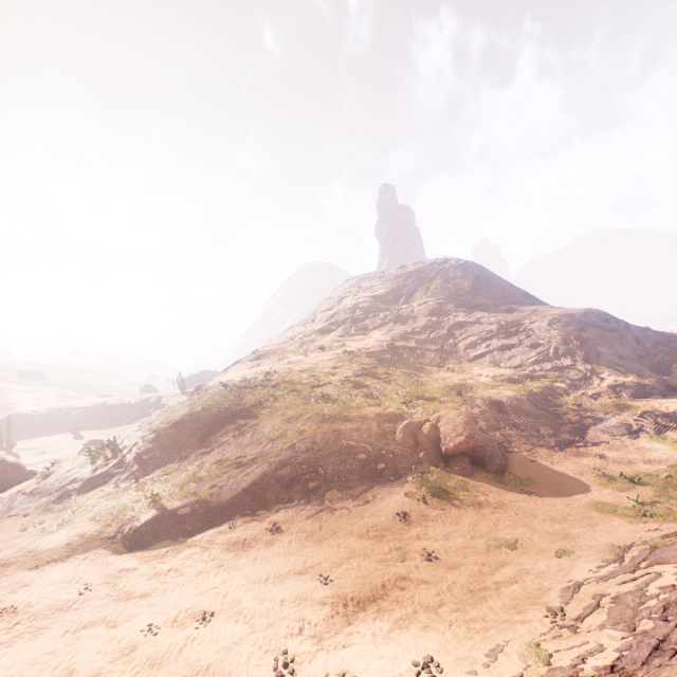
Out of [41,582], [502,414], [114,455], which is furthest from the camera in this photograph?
[502,414]

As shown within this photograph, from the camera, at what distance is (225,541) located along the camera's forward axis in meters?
14.0

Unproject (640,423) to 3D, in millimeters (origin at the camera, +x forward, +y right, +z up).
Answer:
(22250, 19851, -5597)

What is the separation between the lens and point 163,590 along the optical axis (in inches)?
447

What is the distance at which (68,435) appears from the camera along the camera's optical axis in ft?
181

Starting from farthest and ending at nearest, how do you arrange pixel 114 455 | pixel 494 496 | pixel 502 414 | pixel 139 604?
pixel 502 414 > pixel 114 455 > pixel 494 496 > pixel 139 604

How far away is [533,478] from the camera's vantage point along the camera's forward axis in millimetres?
16844

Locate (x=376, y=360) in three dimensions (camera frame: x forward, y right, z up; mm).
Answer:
(32500, 3605, -2082)

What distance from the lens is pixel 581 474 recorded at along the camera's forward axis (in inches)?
671

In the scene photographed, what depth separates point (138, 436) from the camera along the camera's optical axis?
20969mm

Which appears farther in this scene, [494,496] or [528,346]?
[528,346]

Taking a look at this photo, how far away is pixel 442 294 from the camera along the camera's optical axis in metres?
47.8

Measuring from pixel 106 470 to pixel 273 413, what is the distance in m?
9.70

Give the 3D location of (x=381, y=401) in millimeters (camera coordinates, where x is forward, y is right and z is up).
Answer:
(23750, 3006, -4416)

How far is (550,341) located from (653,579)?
2941 cm

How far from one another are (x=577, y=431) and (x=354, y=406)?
46.6ft

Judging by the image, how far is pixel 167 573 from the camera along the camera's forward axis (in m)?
12.3

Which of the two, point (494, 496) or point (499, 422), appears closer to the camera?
point (494, 496)

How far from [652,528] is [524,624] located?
7304 millimetres

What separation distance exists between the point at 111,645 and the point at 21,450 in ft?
166

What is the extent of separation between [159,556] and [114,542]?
242cm

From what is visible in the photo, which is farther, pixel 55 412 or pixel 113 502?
pixel 55 412

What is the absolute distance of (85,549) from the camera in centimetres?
1389
